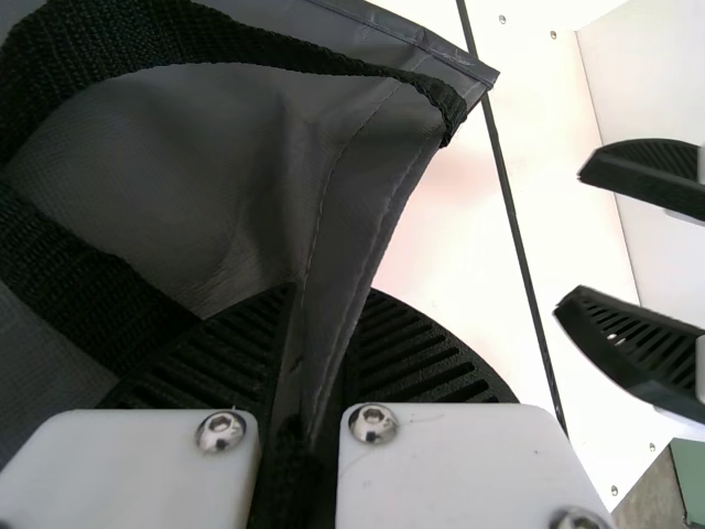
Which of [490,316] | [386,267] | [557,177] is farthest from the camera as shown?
[557,177]

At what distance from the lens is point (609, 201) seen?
69.4cm

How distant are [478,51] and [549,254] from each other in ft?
0.914

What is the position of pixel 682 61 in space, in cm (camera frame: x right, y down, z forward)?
(47.5, -28.3, 61.3)

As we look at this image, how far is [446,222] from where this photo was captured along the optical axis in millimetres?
461

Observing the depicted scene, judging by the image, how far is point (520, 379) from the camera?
19.33 inches

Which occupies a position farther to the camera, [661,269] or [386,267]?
[661,269]

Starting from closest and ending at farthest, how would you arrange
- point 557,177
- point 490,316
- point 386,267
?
point 386,267 < point 490,316 < point 557,177

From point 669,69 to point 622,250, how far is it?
0.275m

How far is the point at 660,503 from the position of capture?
1780mm

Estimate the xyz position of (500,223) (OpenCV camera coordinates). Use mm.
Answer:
(178, -41, 516)

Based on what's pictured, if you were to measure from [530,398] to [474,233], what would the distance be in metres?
0.205

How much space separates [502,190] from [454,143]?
0.304 feet

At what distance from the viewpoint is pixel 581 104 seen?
0.689 m

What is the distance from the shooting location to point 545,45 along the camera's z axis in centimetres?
65.1

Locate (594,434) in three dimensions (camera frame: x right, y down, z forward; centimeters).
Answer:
(32.2, 23.6, 56.7)

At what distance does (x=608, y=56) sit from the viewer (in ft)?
2.252

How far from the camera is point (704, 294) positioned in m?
0.641

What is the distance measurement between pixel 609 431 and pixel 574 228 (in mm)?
286

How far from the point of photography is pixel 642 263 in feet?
2.282

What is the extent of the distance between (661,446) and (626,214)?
37.1 cm

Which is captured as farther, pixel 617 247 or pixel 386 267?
pixel 617 247

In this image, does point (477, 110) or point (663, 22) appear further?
point (663, 22)
